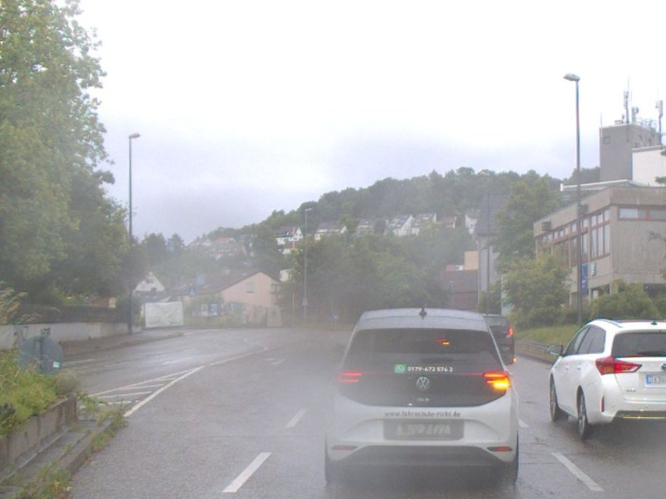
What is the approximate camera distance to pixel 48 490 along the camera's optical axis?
9651 mm

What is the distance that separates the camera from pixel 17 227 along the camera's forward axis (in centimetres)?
4592

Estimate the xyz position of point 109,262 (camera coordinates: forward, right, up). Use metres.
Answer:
(55.90, -10.04, -0.59)

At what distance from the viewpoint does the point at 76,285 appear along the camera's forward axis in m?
63.6

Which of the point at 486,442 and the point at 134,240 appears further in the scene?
the point at 134,240

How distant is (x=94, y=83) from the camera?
159 feet

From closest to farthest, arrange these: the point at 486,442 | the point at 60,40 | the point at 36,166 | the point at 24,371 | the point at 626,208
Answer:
1. the point at 486,442
2. the point at 24,371
3. the point at 36,166
4. the point at 60,40
5. the point at 626,208

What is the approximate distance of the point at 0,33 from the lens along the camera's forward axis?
136 ft

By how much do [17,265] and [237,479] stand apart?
3893cm

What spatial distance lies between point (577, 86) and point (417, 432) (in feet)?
125

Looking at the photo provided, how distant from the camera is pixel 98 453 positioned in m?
13.2

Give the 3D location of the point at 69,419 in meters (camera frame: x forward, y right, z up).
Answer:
(14.76, -3.14, -1.95)

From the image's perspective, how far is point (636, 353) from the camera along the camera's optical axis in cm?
1353

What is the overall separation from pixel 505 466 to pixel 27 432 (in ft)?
15.5

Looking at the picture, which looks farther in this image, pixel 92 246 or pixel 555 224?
pixel 555 224

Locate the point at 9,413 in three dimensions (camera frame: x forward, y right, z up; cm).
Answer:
(1101, -286, -139)

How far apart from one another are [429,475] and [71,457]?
12.6ft

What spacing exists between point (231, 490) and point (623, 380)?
519cm

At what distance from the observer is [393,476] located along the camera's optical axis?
10005 mm

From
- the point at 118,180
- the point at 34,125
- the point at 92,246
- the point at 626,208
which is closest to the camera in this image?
the point at 34,125

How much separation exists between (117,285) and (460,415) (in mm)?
57139

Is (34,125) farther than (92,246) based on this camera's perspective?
No

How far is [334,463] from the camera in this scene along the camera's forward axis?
10.2 meters
